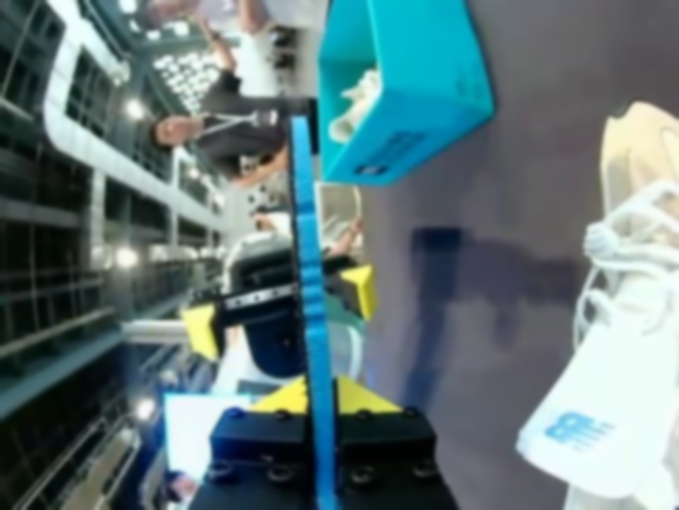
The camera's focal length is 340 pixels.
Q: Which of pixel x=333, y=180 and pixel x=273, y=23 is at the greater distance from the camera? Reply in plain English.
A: For pixel x=333, y=180 versus pixel x=273, y=23, the deeper object is pixel x=273, y=23.
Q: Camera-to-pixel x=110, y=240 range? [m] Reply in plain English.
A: Pixel x=110, y=240 is at a depth of 5.08 metres.
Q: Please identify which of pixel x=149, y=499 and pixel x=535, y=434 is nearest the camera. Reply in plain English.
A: Of pixel x=149, y=499 and pixel x=535, y=434, the camera is closer to pixel x=535, y=434.
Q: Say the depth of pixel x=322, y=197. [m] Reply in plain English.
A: The estimated depth of pixel x=322, y=197 from the camera is 2.26 metres.
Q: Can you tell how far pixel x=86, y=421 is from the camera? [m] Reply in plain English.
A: The range from the camera to pixel x=86, y=421 is 3.83 metres.
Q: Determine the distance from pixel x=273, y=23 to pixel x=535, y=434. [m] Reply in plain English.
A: A straight line from pixel x=273, y=23 to pixel x=535, y=434 would be 1.84 metres long.
